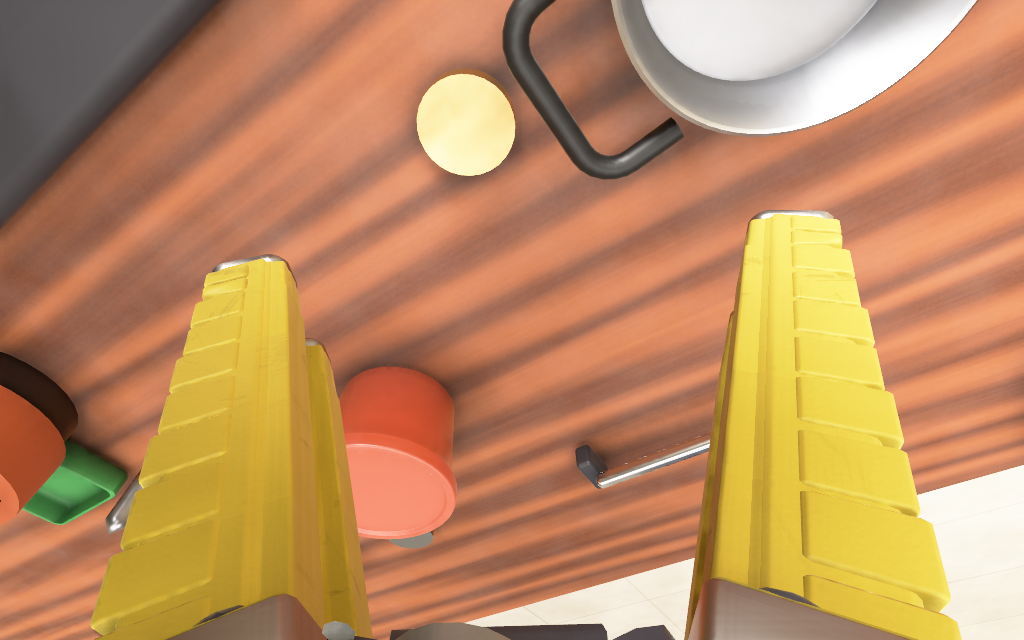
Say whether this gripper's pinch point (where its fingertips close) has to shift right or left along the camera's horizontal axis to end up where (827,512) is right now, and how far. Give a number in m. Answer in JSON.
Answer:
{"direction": "right", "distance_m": 0.037}

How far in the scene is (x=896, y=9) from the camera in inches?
6.99

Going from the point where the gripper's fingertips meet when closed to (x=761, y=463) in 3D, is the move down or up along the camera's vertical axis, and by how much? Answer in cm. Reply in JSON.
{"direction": "down", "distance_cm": 2.7}

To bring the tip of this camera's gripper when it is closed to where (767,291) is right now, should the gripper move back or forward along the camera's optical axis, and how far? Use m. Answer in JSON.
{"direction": "back", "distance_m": 0.047}

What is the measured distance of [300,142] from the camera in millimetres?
238

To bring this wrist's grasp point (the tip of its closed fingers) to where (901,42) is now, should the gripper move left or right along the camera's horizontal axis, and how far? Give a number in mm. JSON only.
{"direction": "right", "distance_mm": 136}

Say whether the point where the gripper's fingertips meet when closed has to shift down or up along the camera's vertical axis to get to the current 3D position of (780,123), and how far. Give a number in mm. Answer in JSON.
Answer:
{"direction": "up", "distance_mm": 67}

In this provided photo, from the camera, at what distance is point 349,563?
9.6cm

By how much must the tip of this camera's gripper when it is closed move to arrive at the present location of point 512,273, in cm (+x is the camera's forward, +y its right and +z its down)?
(13.4, -0.1, -2.0)

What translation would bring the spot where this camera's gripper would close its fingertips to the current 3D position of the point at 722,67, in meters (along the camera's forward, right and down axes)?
(0.051, 0.082, -0.094)

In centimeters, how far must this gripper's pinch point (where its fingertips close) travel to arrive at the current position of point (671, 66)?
11.7

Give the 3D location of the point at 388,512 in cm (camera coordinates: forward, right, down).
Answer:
(30.3, -7.6, 11.8)

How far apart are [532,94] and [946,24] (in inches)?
5.47

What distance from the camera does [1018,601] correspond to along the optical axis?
2.115m

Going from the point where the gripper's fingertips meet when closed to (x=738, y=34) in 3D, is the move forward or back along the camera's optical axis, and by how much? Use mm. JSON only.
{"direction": "forward", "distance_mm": 44}

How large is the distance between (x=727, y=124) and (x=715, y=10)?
0.044 metres

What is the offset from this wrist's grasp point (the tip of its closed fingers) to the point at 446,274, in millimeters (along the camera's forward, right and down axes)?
(135, -39, -19)

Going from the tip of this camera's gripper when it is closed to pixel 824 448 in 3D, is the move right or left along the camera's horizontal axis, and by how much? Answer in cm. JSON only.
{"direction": "right", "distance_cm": 4.2}

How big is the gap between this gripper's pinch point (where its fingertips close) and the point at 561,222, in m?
0.126

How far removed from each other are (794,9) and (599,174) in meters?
0.092
